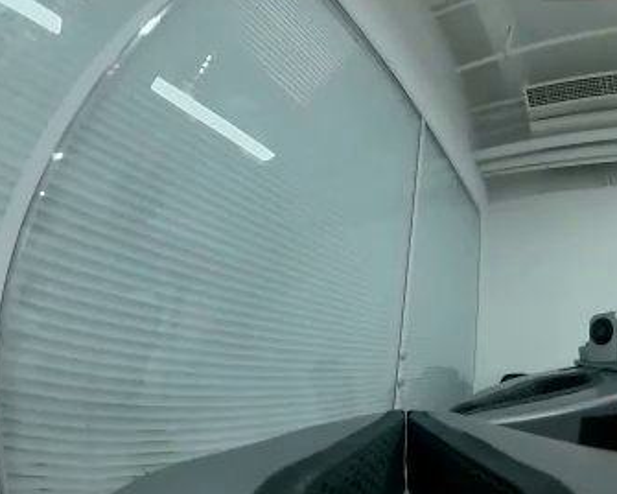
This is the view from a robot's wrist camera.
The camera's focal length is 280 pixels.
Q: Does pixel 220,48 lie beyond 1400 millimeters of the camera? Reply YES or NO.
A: NO.
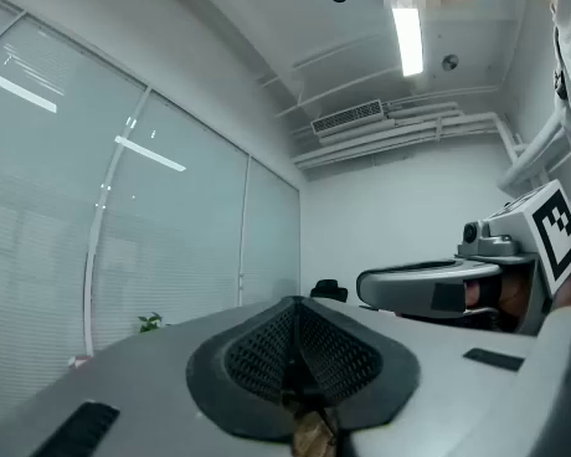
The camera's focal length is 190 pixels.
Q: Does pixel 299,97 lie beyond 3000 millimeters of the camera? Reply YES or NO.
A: NO.
